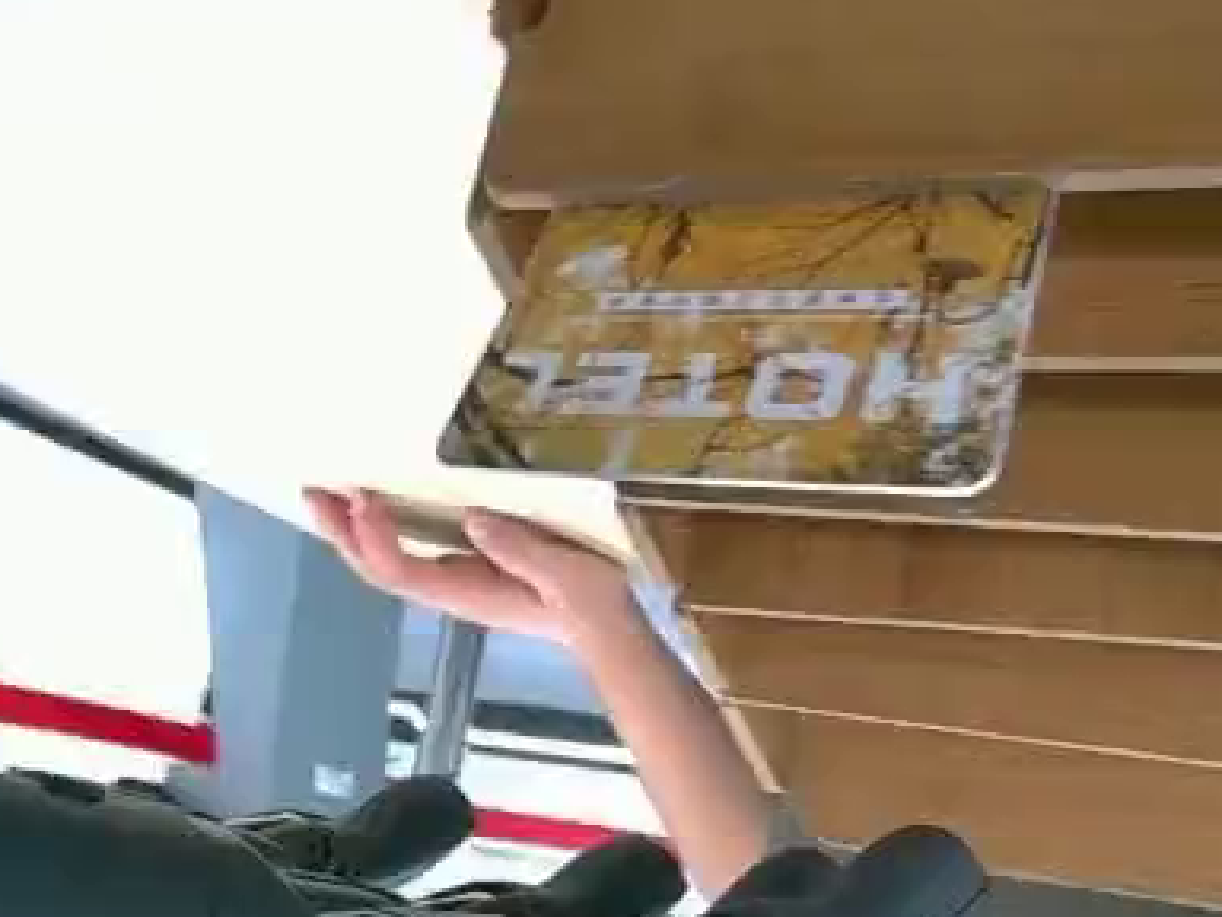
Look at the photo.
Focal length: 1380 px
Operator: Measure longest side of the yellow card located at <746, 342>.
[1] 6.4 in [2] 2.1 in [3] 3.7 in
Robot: [2]
